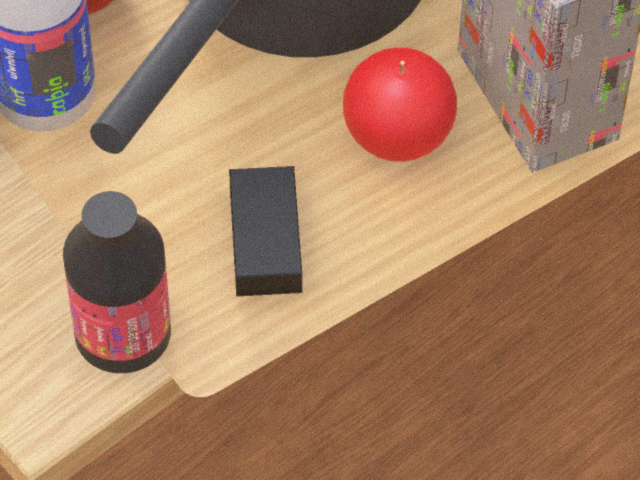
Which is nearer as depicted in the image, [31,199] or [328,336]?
[31,199]

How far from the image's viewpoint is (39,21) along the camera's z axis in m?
1.423

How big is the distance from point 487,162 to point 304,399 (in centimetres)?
65.8

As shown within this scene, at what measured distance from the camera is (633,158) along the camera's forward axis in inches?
89.11

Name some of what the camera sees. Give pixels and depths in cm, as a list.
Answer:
- box (265,231): 144.8 cm

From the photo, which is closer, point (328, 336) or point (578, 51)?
point (578, 51)

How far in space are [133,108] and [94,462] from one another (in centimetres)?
76.6

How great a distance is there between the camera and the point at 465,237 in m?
1.474

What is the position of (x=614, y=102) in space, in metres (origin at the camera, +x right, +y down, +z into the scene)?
(0.175, -0.082, 1.474)

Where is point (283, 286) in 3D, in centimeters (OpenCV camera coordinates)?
(-2.1, 2.7, 144.4)

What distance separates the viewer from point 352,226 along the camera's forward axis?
1.478 m

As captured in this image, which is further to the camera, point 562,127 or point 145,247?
point 562,127

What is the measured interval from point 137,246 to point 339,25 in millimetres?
248

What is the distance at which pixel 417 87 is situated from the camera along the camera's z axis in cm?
145.7

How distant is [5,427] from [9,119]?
0.212m

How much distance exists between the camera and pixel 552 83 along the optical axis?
1425mm

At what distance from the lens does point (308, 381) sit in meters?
2.134

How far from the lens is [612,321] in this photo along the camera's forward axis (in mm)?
2170
